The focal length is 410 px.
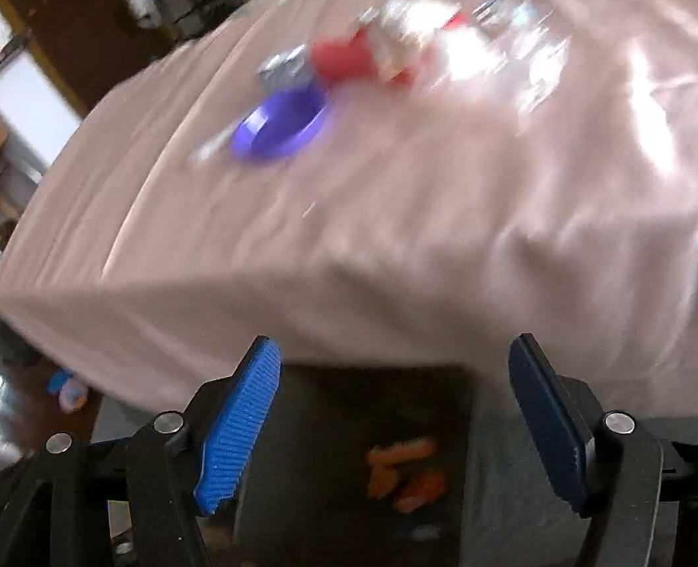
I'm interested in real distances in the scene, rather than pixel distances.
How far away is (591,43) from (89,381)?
2.376 ft

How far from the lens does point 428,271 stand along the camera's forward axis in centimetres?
19.2

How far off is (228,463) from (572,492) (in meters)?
0.072

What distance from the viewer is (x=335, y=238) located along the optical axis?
0.208 m

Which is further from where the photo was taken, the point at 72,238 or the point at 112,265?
the point at 72,238

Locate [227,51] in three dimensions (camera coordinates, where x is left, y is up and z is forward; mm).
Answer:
(174, 308, 473)

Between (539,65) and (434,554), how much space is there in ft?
1.629

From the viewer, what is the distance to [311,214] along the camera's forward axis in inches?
8.89

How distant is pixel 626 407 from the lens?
0.290m

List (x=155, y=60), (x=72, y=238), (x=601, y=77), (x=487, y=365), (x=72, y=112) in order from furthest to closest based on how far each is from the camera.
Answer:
1. (x=155, y=60)
2. (x=72, y=112)
3. (x=72, y=238)
4. (x=487, y=365)
5. (x=601, y=77)

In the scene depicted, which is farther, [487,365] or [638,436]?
[487,365]

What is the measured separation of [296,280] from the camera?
21.9cm

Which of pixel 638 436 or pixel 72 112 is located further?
pixel 72 112

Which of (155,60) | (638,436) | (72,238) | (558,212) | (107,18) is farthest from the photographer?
(155,60)

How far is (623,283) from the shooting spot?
0.173 metres

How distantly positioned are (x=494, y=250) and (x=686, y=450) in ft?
0.414

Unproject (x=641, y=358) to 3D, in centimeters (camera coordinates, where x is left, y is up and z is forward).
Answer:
(-19.7, -5.8, 22.4)

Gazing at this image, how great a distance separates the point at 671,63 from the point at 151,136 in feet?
1.627

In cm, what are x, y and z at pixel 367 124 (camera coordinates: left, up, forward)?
(-1.1, 10.3, 25.3)

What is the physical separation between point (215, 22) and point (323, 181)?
2199mm

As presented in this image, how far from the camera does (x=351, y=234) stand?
0.205 m

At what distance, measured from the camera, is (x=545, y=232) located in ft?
0.540

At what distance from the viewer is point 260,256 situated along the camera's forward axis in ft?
0.740
